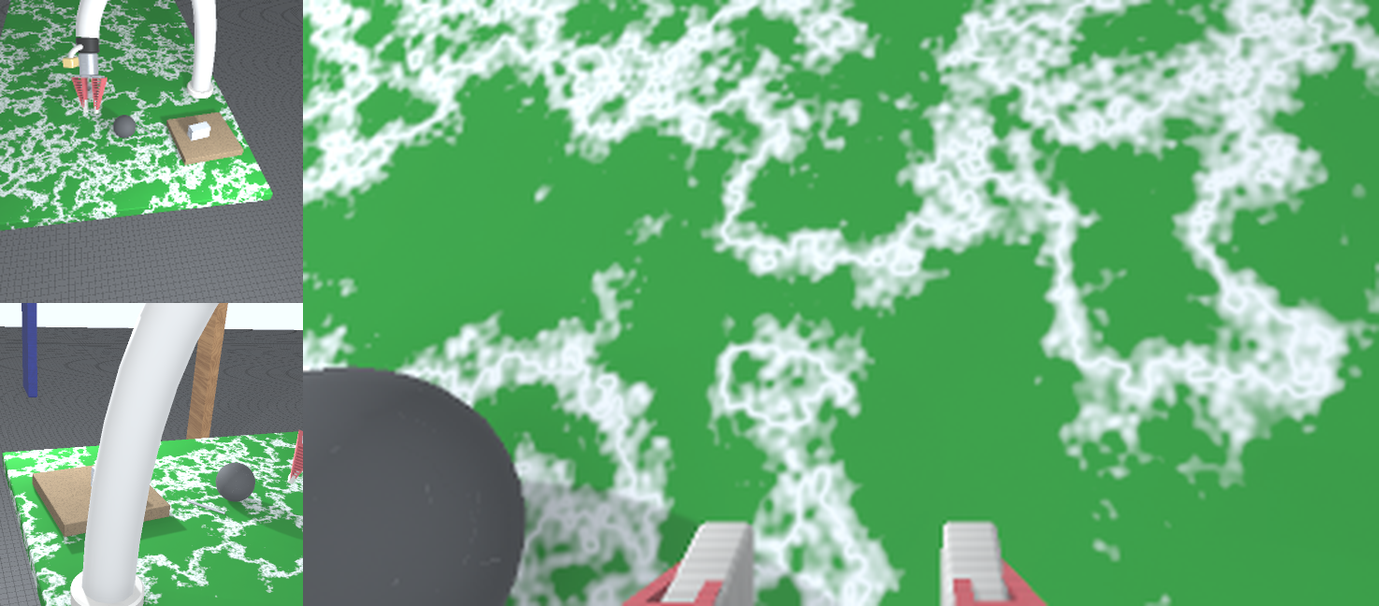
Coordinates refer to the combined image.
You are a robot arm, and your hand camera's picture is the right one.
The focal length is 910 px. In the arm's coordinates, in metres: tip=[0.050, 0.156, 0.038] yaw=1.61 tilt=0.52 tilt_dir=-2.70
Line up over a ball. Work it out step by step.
Ball: pixel (308, 559)
Where the gripper would land: (918, 563)
Gap right in the picture ≈ -0.086 m
Gap up in the picture ≈ 0.001 m
Picture right, in the arm's axes = (cos(yaw), sin(yaw)) = (cos(1.61), sin(1.61)) = (-0.039, 0.999)
Picture up, in the arm's axes = (-sin(yaw), cos(yaw)) = (-0.999, -0.039)
Move = gap right · picture right + gap up · picture up = -0.086 · (-0.039, 0.999) + 0.001 · (-0.999, -0.039) = (0.002, -0.086) m
Goal = tip + move = (0.050, 0.156) + (0.002, -0.086) = (0.052, 0.070) m
Distance to move = √(0.002² + (-0.086)²) = 0.086 m
Lined up before moving (within 0.02 m)? 0.086 ≥ 0.02, so no
